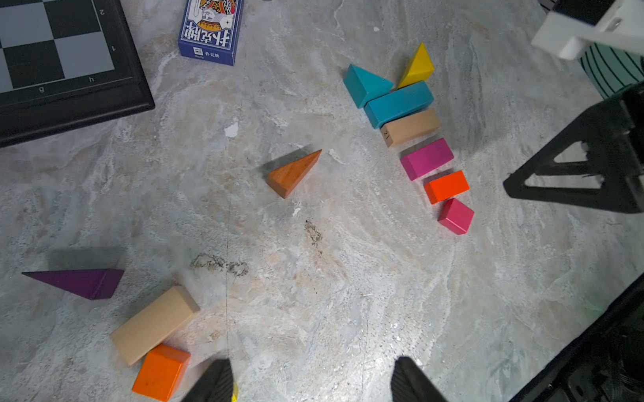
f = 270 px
Estimate depth: the spot at (255, 307). (in millimeters) A rough figure will do.
About 254 mm
How far does the bench at (305, 297) lie from the point of view of this shot (millimeters)? A rough figure will do.
About 268 mm
Need depth of the orange wedge at (292, 174) from the camera. (in millimeters) A rough figure will do.
About 268 mm
Report the point-to-point distance between the orange wedge at (292, 174) and the bench at (305, 297). (in millimeters) A rough figure will do.
About 118 mm
